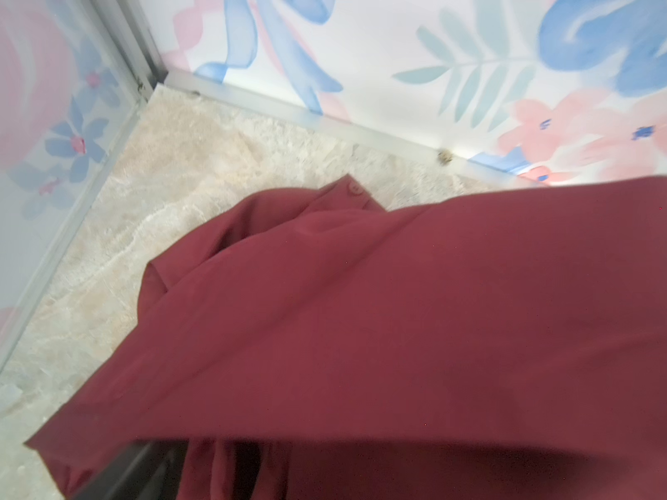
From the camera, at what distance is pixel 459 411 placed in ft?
0.331

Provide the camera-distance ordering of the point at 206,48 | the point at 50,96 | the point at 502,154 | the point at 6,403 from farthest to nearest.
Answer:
1. the point at 502,154
2. the point at 206,48
3. the point at 50,96
4. the point at 6,403

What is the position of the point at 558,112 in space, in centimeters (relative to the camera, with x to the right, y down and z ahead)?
(18.0, -10.4, 24.9)

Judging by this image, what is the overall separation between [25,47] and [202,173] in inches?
5.75

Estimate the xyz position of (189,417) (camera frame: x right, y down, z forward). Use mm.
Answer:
(-52, 56, 95)

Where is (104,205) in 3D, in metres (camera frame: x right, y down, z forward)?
(-0.195, -0.036, 0.220)

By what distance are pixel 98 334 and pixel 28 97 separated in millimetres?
183

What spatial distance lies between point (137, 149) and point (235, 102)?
105mm

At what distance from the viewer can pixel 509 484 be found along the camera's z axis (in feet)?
0.214

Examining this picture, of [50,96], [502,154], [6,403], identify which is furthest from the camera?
[502,154]

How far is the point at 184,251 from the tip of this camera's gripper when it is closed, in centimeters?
12.3

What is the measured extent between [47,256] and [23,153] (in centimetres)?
9.0

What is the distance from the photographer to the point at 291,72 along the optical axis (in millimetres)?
268

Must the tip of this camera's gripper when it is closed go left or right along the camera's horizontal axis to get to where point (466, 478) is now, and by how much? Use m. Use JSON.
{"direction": "right", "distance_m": 0.046}

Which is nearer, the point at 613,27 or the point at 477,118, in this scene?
the point at 613,27

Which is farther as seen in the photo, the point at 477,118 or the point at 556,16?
the point at 477,118

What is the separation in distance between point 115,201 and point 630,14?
0.375 m

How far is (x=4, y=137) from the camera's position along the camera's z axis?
190 millimetres

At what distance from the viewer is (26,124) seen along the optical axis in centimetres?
20.2

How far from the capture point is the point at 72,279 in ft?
0.655

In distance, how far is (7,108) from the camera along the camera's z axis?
18.8cm

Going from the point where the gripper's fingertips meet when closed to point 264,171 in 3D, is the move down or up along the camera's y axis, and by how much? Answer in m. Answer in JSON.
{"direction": "up", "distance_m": 0.120}

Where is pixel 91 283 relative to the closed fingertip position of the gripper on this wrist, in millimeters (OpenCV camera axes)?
(-179, -28, 108)

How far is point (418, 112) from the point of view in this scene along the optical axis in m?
0.276

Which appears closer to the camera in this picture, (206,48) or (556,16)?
(556,16)

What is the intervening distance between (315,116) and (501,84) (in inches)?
6.42

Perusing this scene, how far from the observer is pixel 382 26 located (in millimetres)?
219
